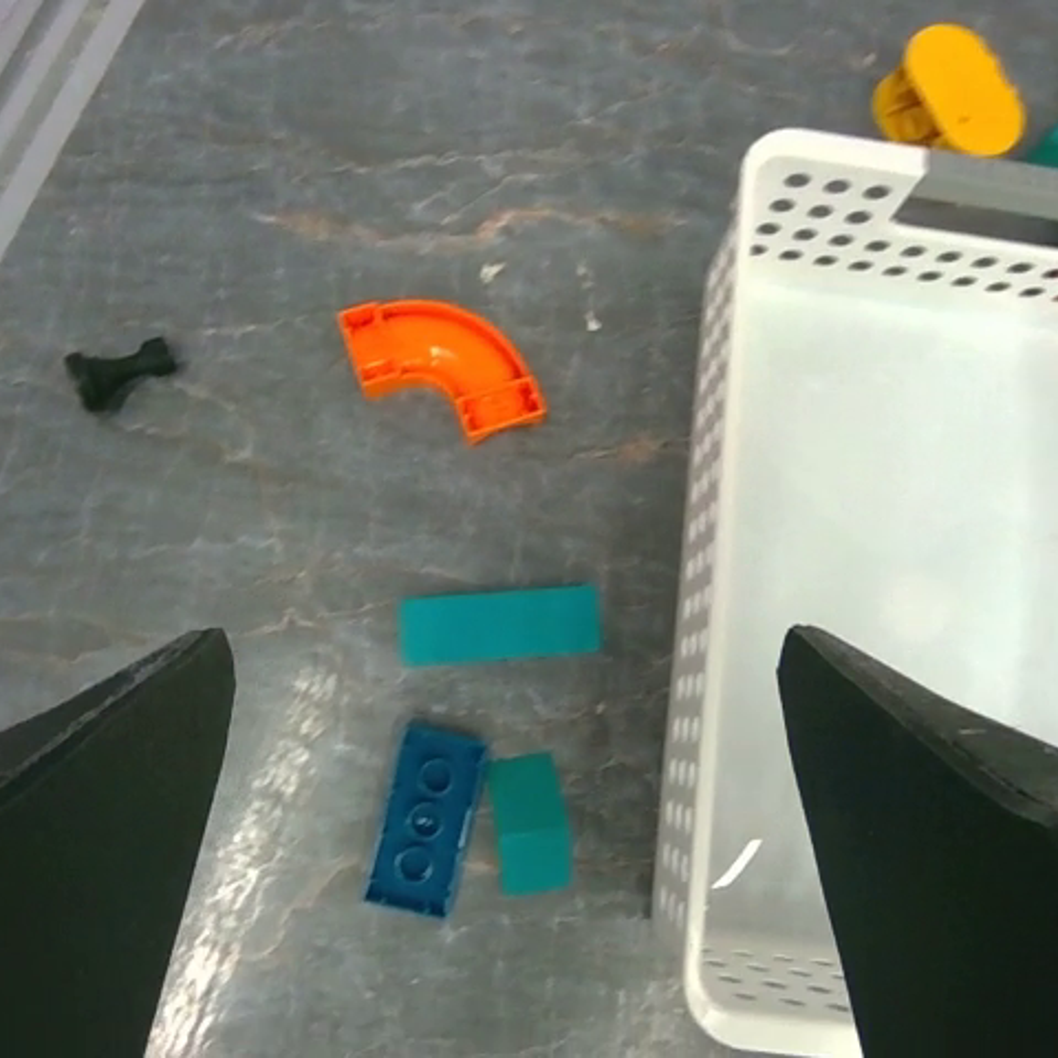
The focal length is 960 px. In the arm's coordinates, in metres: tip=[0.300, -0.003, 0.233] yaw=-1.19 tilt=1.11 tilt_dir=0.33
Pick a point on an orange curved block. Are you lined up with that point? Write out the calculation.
Orange curved block: at (422, 342)
Where the gripper would land if lowered vertically: (458, 713)
Gap right in the image ≈ -0.016 m
Gap up in the image ≈ 0.144 m
Image right, in the arm's axes = (cos(yaw), sin(yaw)) = (cos(-1.19), sin(-1.19)) = (0.372, -0.928)
Image up, in the arm's axes = (-sin(yaw), cos(yaw)) = (0.928, 0.372)
Move = gap right × image right + gap up × image up = -0.016 × (0.372, -0.928) + 0.144 × (0.928, 0.372) = (0.128, 0.068) m
New position = tip + move = (0.300, -0.003) + (0.128, 0.068) = (0.428, 0.065) m
Length of the move = √(0.128² + 0.068²) = 0.145 m
Lined up (within 0.02 m)? 0.145 ≥ 0.02, so no
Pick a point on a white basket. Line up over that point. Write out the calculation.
White basket: at (1012, 439)
Where the gripper would land if lowered vertically: (458, 713)
Gap right in the image ≈ 0.233 m
Gap up in the image ≈ 0.113 m
Image right, in the arm's axes = (cos(yaw), sin(yaw)) = (cos(-1.19), sin(-1.19)) = (0.372, -0.928)
Image up, in the arm's axes = (-sin(yaw), cos(yaw)) = (0.928, 0.372)
Move = gap right × image right + gap up × image up = 0.233 × (0.372, -0.928) + 0.113 × (0.928, 0.372) = (0.192, -0.174) m
New position = tip + move = (0.300, -0.003) + (0.192, -0.174) = (0.492, -0.177) m
Length of the move = √(0.192² + (-0.174)²) = 0.259 m
Lined up before moving (within 0.02 m)? 0.259 ≥ 0.02, so no
